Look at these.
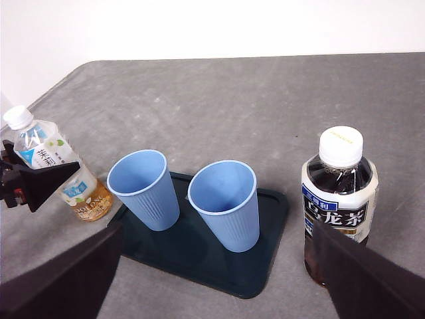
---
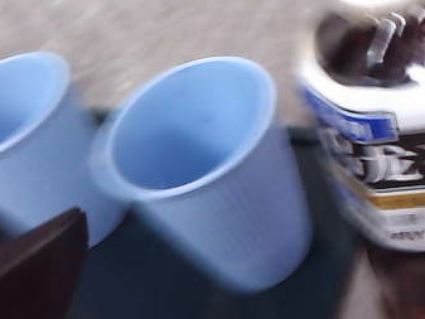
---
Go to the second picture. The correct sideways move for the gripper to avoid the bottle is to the left.
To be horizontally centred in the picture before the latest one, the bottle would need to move right.
